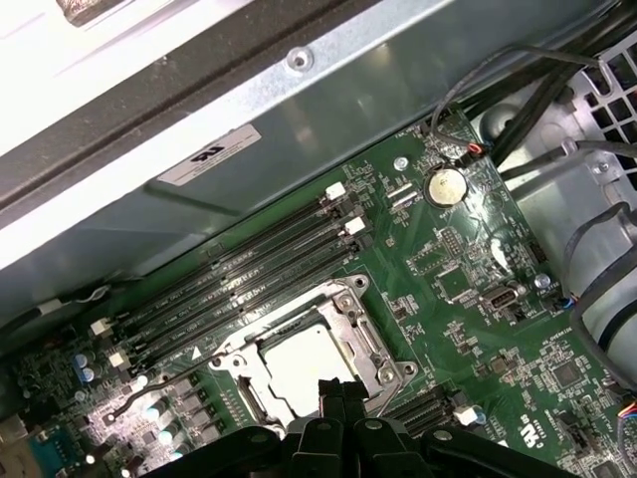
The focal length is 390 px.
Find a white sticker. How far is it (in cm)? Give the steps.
Pixel: (209, 161)
Edges: (167, 182), (255, 130)
Apparent size = sqrt((255 - 167)**2 + (182 - 130)**2) = 102 px
Actual size ~ 3.0 cm
Depth = focal length * actual size / apparent size = 390 * 3.0 / 102 = 11.5 cm
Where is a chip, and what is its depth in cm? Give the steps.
Pixel: (567, 373)
Edges: (556, 379), (578, 369)
Apparent size = sqrt((578 - 556)**2 + (379 - 369)**2) = 24 px
Actual size ~ 1.3 cm
Depth = focal length * actual size / apparent size = 390 * 1.3 / 24 = 21.1 cm
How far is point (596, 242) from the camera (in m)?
0.23
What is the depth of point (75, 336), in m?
0.23
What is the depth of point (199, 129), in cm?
7.4
